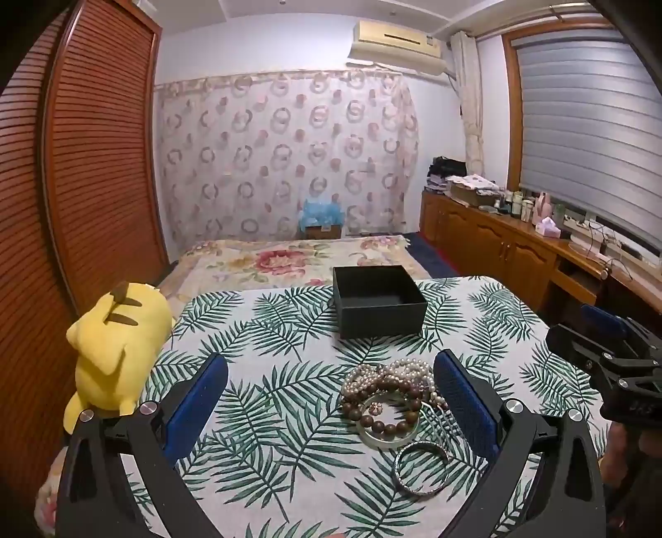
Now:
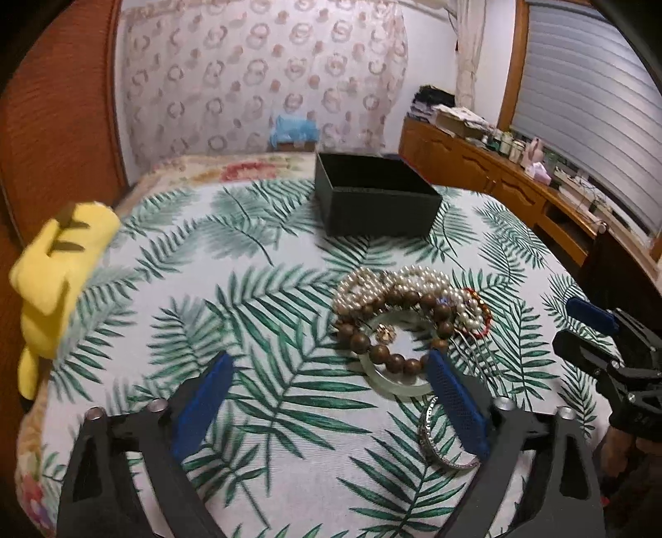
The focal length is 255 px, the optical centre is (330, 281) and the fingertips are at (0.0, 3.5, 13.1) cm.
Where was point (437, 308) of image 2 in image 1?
[410, 391]
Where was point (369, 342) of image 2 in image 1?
[360, 414]
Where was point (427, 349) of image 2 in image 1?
[403, 419]
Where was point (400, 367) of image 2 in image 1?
[381, 429]
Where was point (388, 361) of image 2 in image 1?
[372, 425]
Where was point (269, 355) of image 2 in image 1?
[297, 421]
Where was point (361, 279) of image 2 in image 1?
[362, 372]
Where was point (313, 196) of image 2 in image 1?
[332, 303]
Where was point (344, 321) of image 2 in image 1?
[346, 401]
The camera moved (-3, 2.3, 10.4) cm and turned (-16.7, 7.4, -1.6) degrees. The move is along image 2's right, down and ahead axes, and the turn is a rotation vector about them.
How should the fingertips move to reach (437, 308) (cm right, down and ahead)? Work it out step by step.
In image 1: (410, 391)
Lens distortion: large, but it has little effect on this depth
Without the rotation = (410, 391) rotated by (16.7, -7.4, 1.6) degrees = (369, 310)
Shift in x = 369 - 437 = -68 px
Pixels from centre = 369 - 330 = 39 px
Depth = (focal length · move right - pixels from centre · move ahead) / shift = (255 · (-3) - 39 · 10.4) / (-68) = (-765 - 405.6) / (-68) = -1170.6 / (-68) = 17.2 cm
Right of the camera ≈ 7.7 cm
Down from the camera ≈ 1.9 cm
Offset = (right, down, depth) - fingertips = (7.7, 1.9, 17.2) - (0.0, 3.5, 13.1) = (7.7, -1.6, 4.1) cm
If I closed now, would that point be between the fingertips? no
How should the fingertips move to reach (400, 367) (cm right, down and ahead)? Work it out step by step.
In image 1: (381, 429)
Lens distortion: large, but it has little effect on this depth
Without the rotation = (381, 429) rotated by (16.7, -7.4, 1.6) degrees = (341, 341)
Shift in x = 341 - 400 = -59 px
Pixels from centre = 341 - 330 = 11 px
Depth = (focal length · move right - pixels from centre · move ahead) / shift = (255 · (-3) - 11 · 10.4) / (-59) = (-765 - 114.4) / (-59) = -879.4 / (-59) = 14.9 cm
Right of the camera ≈ 4.3 cm
Down from the camera ≈ 5.3 cm
Offset = (right, down, depth) - fingertips = (4.3, 5.3, 14.9) - (0.0, 3.5, 13.1) = (4.3, 1.8, 1.8) cm
If I closed now, would that point be between the fingertips? no
